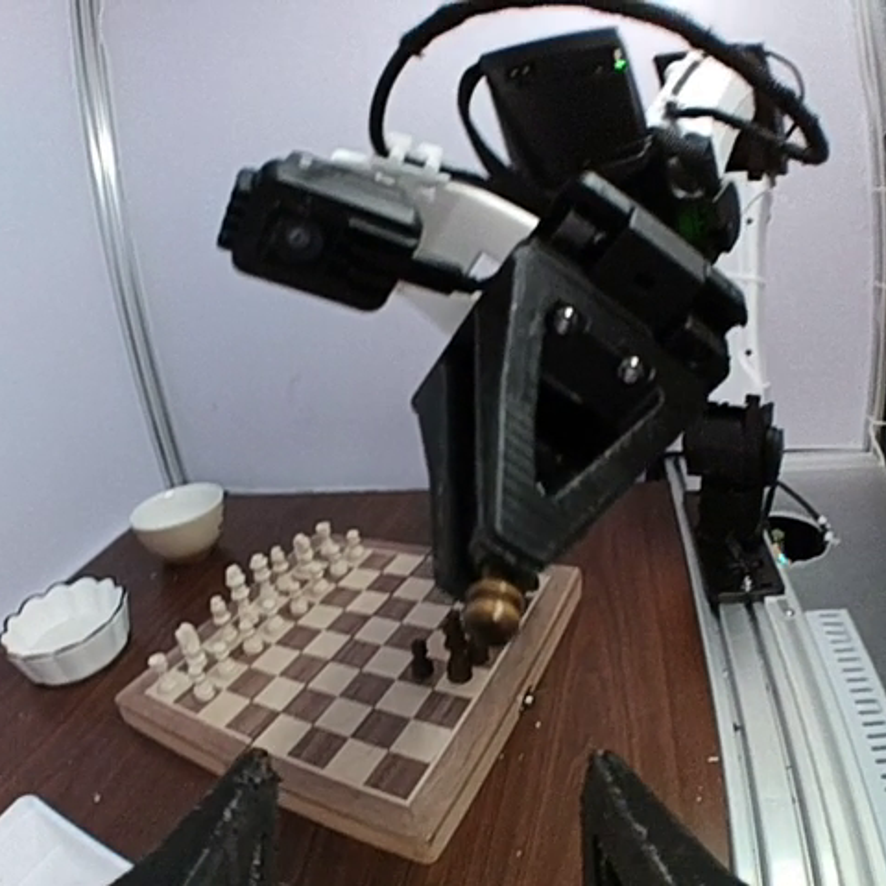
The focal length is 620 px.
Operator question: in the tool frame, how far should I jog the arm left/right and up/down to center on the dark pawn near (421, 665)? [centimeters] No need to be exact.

In gripper coordinates, pointing the fingers straight at the dark pawn near (421, 665) calls for a shift of 1 centimeter to the left and 22 centimeters down.

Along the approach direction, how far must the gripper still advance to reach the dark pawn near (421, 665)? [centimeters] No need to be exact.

Something like 26 centimeters.

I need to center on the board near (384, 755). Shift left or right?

For the board near (384, 755), it's left.

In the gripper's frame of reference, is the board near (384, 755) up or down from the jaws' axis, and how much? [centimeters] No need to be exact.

The TCP, moving up or down in the gripper's frame to center on the board near (384, 755), needs to go 22 centimeters down.

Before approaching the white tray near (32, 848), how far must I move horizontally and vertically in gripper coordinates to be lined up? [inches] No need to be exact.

Go 10 inches to the left and 10 inches down.

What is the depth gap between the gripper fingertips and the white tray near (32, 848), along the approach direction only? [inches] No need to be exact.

Something like 4 inches.

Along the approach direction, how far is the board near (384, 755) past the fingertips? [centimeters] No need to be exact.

18 centimeters.

